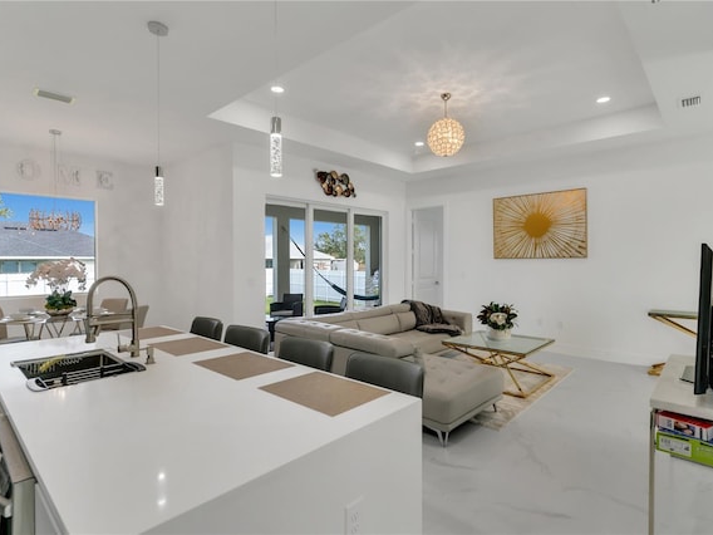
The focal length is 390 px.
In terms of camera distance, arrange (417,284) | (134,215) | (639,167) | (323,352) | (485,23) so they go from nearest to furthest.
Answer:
(323,352) → (485,23) → (639,167) → (134,215) → (417,284)

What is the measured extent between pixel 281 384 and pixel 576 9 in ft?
10.6

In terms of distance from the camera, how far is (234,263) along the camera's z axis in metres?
5.05

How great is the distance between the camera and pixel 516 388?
4.01 metres

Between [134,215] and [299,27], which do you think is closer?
[299,27]

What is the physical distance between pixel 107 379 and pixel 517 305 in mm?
5688

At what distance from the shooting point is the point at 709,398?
5.57 feet

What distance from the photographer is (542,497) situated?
2207mm

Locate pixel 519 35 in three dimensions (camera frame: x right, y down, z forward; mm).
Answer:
(1320, -1875, 3094)

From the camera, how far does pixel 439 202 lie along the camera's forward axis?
7116 millimetres

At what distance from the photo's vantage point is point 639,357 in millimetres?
4952

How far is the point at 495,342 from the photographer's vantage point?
13.8ft

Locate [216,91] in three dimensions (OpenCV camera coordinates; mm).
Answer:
(-1257, -1591, 3547)

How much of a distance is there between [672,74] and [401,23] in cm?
226

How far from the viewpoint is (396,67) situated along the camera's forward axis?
364 cm

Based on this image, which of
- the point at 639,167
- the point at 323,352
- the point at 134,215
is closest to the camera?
the point at 323,352

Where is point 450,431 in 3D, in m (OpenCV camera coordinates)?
(0.71, 1.24, 2.92)

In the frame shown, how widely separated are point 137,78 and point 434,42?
2.50 metres

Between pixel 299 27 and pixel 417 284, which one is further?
pixel 417 284

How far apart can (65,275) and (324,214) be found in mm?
3489

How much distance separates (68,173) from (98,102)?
2551mm

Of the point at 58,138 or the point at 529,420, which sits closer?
the point at 529,420

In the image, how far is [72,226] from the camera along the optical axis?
5.60 metres
